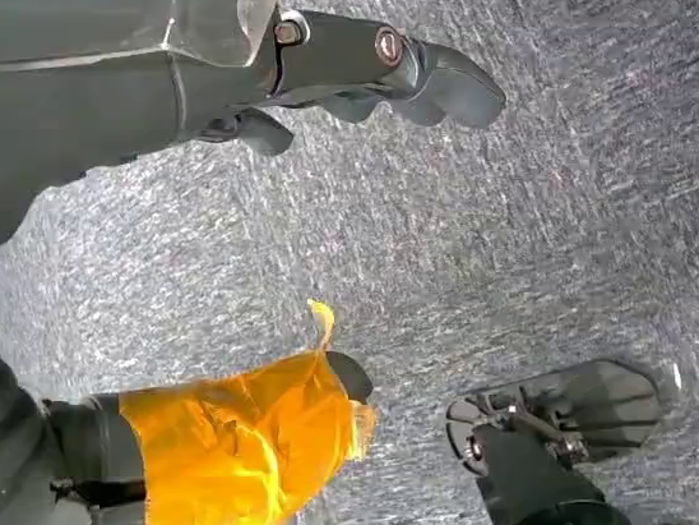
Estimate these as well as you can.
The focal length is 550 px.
Compute the norm of the vector from the surface at (x=269, y=230) to the surface at (x=408, y=229). In cm, please. Approximately 21.5 cm.
Camera distance of the surface at (x=444, y=353)? In cm, please. Approximately 64.1 cm.
Compute the depth of the surface at (x=447, y=461) in camera coordinates. In cm, please. Approximately 65.3 cm.
How far off is the surface at (x=495, y=272) from whoever took this picture? In cm, please. Approximately 60.1 cm.
Ranking the surface at (x=569, y=326) and the surface at (x=408, y=229) by distance from the camera, which comes out farther? The surface at (x=408, y=229).
